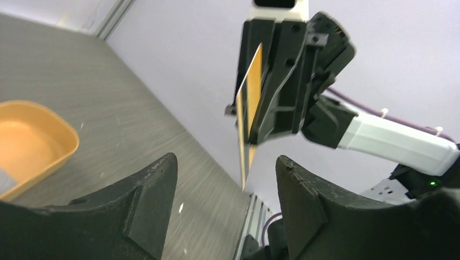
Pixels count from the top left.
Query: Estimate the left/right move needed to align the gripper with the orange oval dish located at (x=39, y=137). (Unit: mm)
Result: left 279
